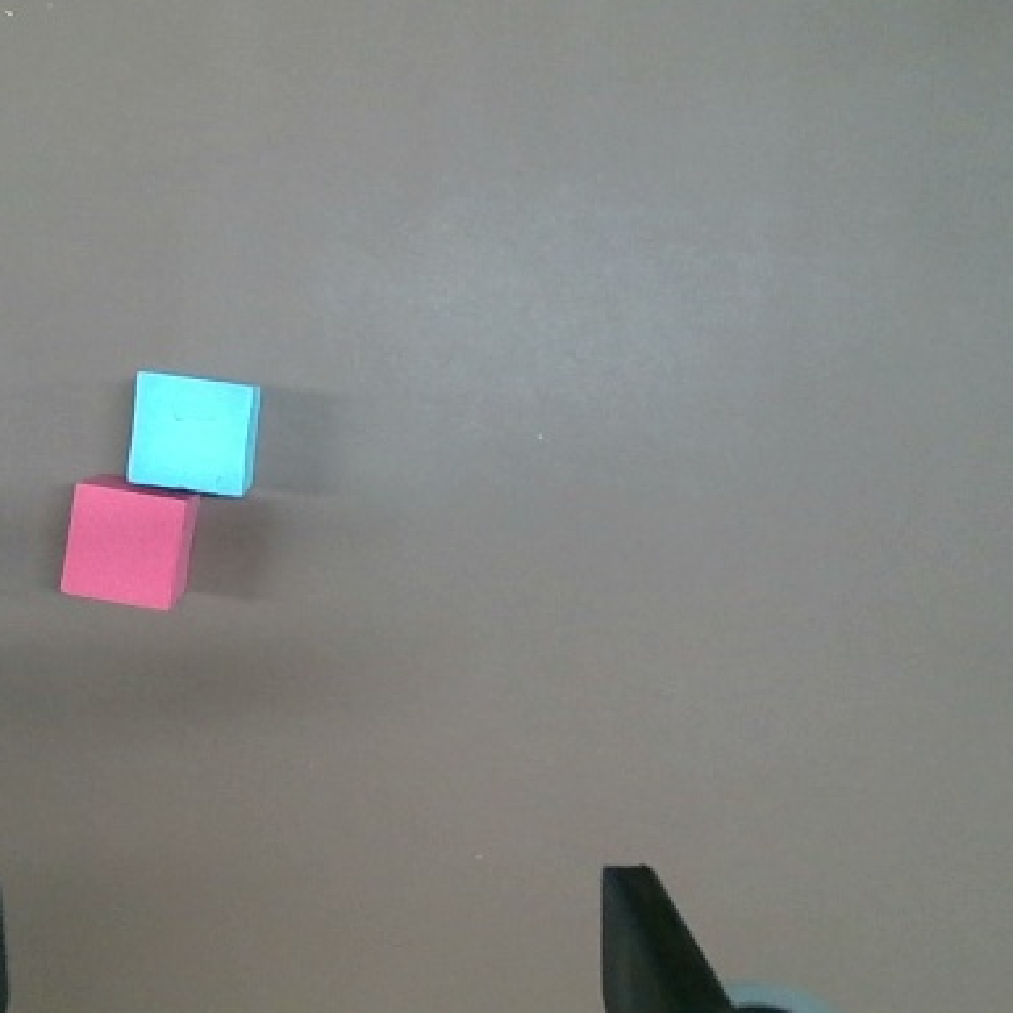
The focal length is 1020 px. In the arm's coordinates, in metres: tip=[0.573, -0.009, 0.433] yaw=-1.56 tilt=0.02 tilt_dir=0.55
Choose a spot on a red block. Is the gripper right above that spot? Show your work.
Red block: at (130, 532)
Going straight down, the gripper lands at: (353, 539)
Offset right in the image ≈ -0.117 m
Offset up in the image ≈ 0.012 m
Image right, in the arm's axes = (cos(yaw), sin(yaw)) = (cos(-1.56), sin(-1.56)) = (0.011, -1.000)
Image up, in the arm's axes = (-sin(yaw), cos(yaw)) = (1.000, 0.011)
Move = offset right * image right + offset up * image up = -0.117 * (0.011, -1.000) + 0.012 * (1.000, 0.011) = (0.011, 0.117) m
Target = tip + move = (0.573, -0.009) + (0.011, 0.117) = (0.584, 0.108) m
Length of the move = sqrt(0.011^2 + 0.117^2) = 0.118 m
Lined up (within 0.02 m)? 0.118 >= 0.02, so no
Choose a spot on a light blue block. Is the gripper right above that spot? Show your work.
Light blue block: at (193, 427)
Going straight down, the gripper lands at: (353, 539)
Offset right in the image ≈ -0.081 m
Offset up in the image ≈ 0.067 m
Image right, in the arm's axes = (cos(yaw), sin(yaw)) = (cos(-1.56), sin(-1.56)) = (0.011, -1.000)
Image up, in the arm's axes = (-sin(yaw), cos(yaw)) = (1.000, 0.011)
Move = offset right * image right + offset up * image up = -0.081 * (0.011, -1.000) + 0.067 * (1.000, 0.011) = (0.066, 0.082) m
Target = tip + move = (0.573, -0.009) + (0.066, 0.082) = (0.639, 0.073) m
Length of the move = sqrt(0.066^2 + 0.082^2) = 0.105 m
Lined up (within 0.02 m)? 0.105 >= 0.02, so no
